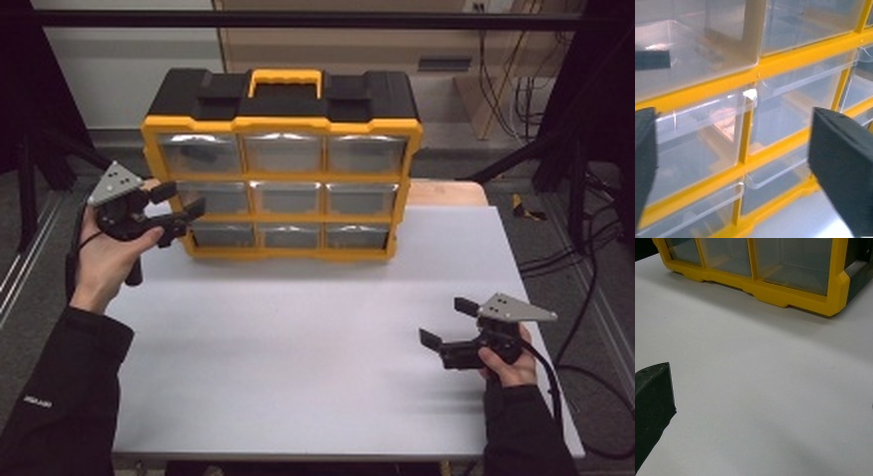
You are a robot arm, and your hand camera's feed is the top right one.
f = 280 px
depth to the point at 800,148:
0.29 m.
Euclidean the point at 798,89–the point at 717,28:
0.11 m.
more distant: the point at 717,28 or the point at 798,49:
The point at 798,49.
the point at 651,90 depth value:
0.14 m.
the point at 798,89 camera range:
0.24 m.
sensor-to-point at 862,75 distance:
0.31 m.
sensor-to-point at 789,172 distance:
0.33 m.
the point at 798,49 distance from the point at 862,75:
0.12 m.
